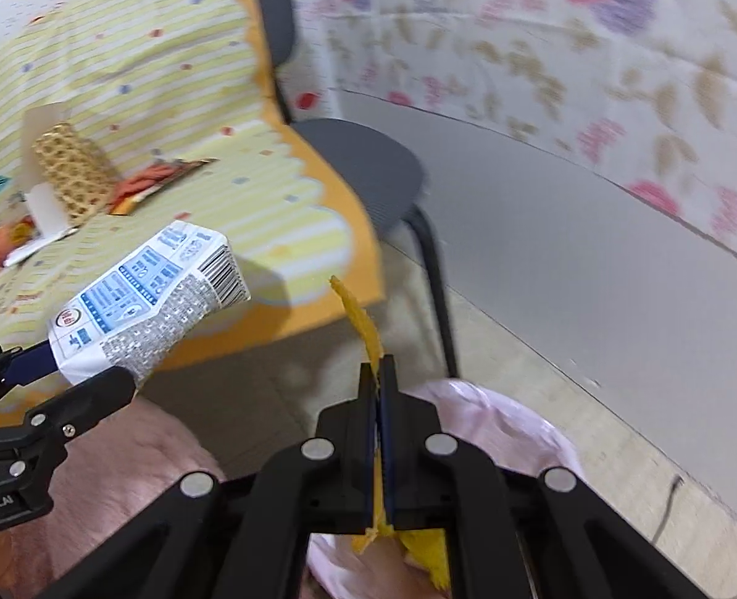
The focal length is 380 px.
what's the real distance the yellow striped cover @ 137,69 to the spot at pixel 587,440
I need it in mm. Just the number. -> 965
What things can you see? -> A chair, a yellow striped cover, a blue-and-white carton, a pink bag-like liner, wrappers, floral wall covering and black grippers.
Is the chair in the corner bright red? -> No, the chair is dark grey with black legs.
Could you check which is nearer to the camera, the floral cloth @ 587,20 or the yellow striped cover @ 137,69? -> floral cloth
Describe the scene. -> Black gripper jaws hold a thin yellow strip above a pale pink bag-like liner on the floor. To the left, another gripper holds a blue-and-white carton in front of a yellow striped cover with some packaging on it. A dark grey chair stands behind, near a wall with a floral covering.
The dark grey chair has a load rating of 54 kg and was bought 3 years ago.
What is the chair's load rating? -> 54 kg
